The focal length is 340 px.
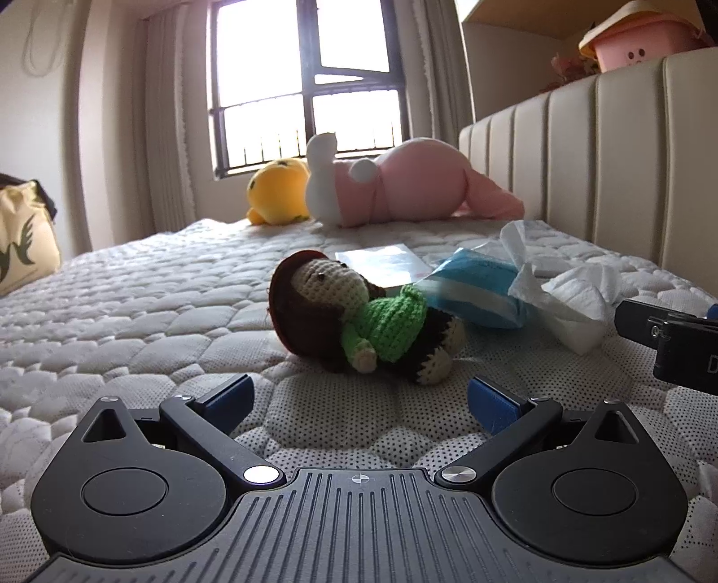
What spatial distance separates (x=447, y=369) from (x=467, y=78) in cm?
219.1

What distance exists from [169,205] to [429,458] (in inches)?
94.01

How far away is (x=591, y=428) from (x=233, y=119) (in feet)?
8.250

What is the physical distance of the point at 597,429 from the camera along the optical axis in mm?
67

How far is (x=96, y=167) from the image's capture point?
4.578 ft

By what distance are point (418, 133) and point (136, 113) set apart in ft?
6.571

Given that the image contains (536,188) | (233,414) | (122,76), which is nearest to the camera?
(233,414)

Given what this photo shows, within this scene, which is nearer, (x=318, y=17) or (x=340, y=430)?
(x=340, y=430)

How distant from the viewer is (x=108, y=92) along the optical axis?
1.392 metres

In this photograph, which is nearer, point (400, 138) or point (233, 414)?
point (233, 414)

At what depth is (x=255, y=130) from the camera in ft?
6.700

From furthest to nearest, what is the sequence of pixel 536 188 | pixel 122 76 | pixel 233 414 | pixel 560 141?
pixel 122 76 > pixel 536 188 > pixel 560 141 > pixel 233 414

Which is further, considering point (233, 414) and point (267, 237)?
point (267, 237)

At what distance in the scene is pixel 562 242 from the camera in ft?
1.561

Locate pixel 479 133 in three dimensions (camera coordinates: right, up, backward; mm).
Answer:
(421, 572, -1031)

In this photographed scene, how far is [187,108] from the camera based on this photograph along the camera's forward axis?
1.874 m

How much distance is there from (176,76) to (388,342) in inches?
100.68

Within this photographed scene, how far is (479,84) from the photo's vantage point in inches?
46.38

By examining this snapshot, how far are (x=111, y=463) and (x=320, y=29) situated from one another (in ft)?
8.078

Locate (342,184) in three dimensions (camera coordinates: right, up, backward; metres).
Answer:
(-0.038, 0.242, -0.701)

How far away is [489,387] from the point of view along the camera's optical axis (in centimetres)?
11.6

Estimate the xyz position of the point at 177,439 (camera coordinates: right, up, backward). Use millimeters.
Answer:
(-52, -41, -78)

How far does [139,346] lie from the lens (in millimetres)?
257
